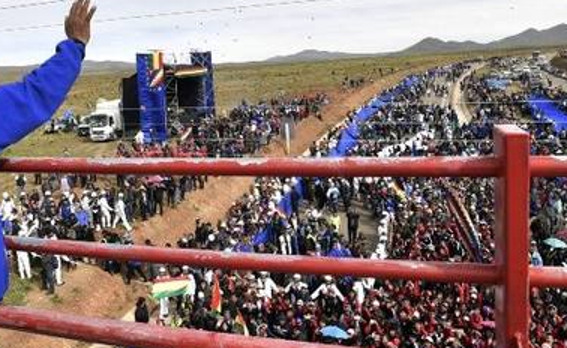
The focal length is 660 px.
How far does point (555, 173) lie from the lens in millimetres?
1573

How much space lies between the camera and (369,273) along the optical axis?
69.2 inches

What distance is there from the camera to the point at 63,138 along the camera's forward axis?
149ft

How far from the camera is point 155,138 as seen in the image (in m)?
36.8

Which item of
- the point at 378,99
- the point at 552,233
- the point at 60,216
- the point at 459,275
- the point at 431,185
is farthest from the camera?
the point at 378,99

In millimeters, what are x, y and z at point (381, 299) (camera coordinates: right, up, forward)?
(1897, -2416, 12914)

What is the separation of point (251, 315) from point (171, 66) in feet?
87.5

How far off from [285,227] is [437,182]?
7.20 m

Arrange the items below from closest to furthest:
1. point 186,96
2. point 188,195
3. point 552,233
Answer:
1. point 552,233
2. point 188,195
3. point 186,96

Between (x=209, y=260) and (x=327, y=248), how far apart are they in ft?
53.7

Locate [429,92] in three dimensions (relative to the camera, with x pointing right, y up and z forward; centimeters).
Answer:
(1501, 841, 6783)

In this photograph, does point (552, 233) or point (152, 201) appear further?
point (152, 201)

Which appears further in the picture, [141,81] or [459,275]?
[141,81]

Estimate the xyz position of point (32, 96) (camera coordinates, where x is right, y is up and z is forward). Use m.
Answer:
(-0.76, 0.23, 1.97)

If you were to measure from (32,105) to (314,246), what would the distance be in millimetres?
16498

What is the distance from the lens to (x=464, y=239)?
15139mm

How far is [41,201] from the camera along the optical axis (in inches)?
890

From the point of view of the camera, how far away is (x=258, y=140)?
3803 centimetres

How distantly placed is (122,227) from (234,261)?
71.9 feet

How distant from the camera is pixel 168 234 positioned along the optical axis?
25.2 meters

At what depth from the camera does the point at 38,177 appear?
28840 mm

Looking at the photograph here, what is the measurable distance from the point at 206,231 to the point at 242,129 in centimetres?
1998

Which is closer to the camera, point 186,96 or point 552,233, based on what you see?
point 552,233
